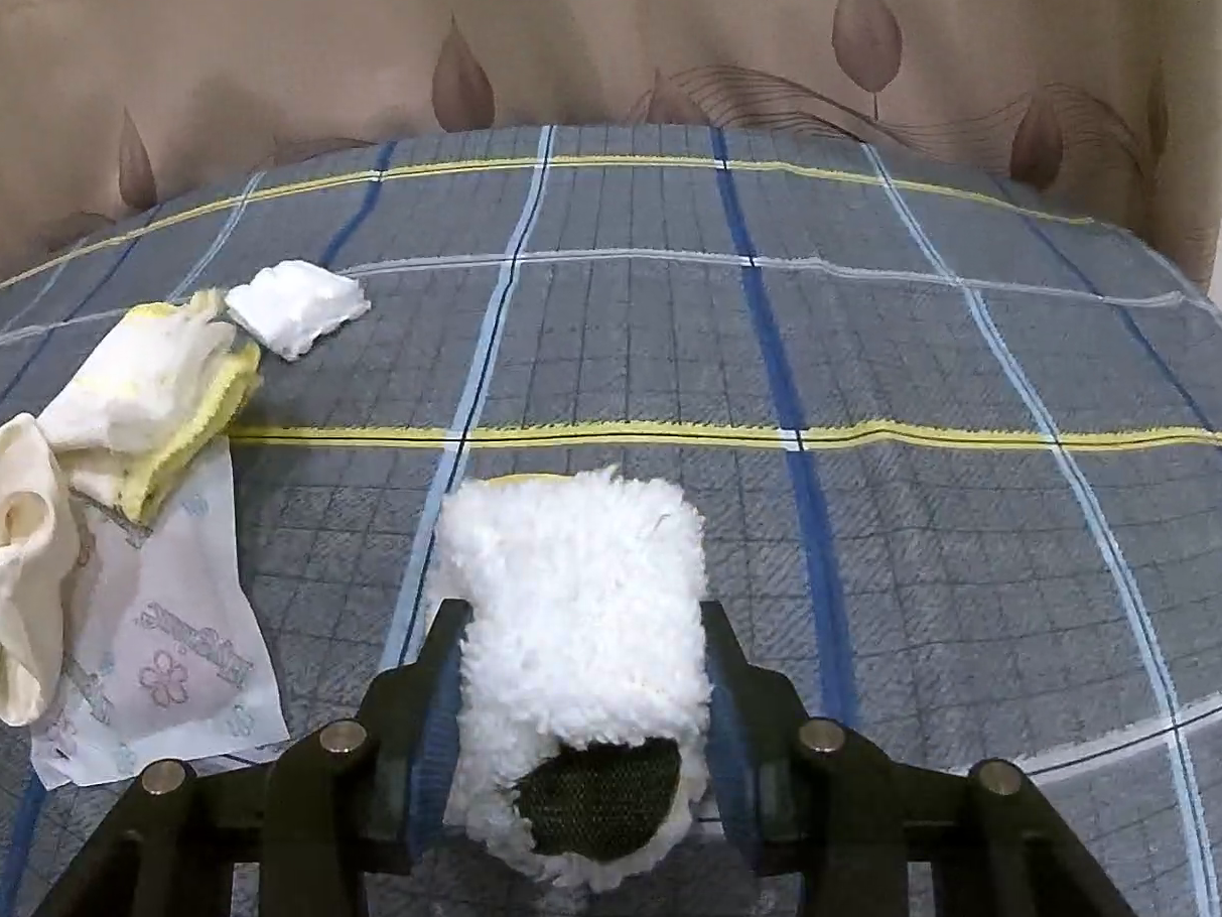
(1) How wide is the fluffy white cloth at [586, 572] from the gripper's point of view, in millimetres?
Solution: 39
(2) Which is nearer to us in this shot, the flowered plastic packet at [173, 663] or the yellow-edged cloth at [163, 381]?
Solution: flowered plastic packet
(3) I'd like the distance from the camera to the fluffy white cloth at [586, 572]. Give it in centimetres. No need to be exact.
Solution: 10
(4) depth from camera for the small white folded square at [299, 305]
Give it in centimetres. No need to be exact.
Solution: 23
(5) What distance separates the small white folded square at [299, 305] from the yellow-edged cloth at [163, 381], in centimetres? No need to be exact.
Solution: 9
